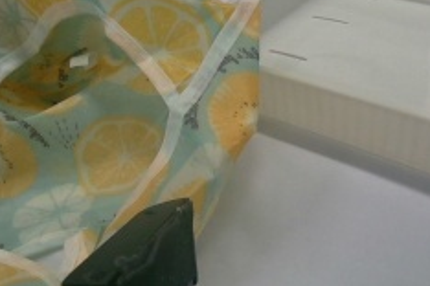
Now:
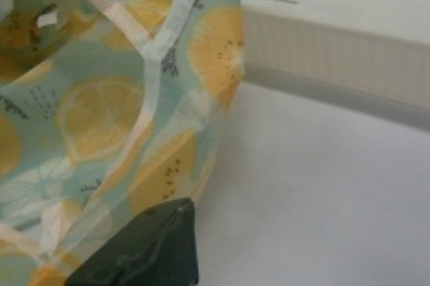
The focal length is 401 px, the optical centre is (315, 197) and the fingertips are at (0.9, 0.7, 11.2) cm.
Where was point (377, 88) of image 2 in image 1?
[376, 148]
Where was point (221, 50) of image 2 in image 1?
[237, 109]
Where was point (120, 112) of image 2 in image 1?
[136, 149]
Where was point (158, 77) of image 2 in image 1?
[179, 127]
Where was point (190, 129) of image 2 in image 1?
[202, 177]
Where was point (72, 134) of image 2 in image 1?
[88, 164]
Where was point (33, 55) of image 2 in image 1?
[58, 91]
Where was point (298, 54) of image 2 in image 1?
[305, 110]
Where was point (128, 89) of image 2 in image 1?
[146, 129]
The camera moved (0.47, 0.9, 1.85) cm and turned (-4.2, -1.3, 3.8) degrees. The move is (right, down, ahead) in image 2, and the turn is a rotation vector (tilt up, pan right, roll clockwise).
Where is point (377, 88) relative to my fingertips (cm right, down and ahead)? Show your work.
Match in image 1: (376, 148)
Lens distortion: small
Corrected for the turn = (376, 148) rotated by (4.2, 1.3, -3.8) degrees = (382, 113)
Disparity in y = 113 - 88 = 25 px
Pixels from centre = 113 - 197 = -84 px
Depth = (focal length * move down - pixels from centre * move ahead) / disparity = (401 * 0.9 - (-84) * 1.85) / 25 = (360.9 - (-155.4)) / 25 = 516.3 / 25 = 20.7 cm
Right of the camera = (x - centre x) * depth / focal length = (377 - 315) * 20.7 / 401 = 3.2 cm
Down from the camera = (y - centre y) * depth / focal length = (88 - 197) * 20.7 / 401 = -5.6 cm
Offset = (right, down, depth) - fingertips = (3.2, -5.6, 20.7) - (0.9, 0.7, 11.2) = (2.3, -6.3, 9.5) cm
Would the fingertips close on that exact spot? no
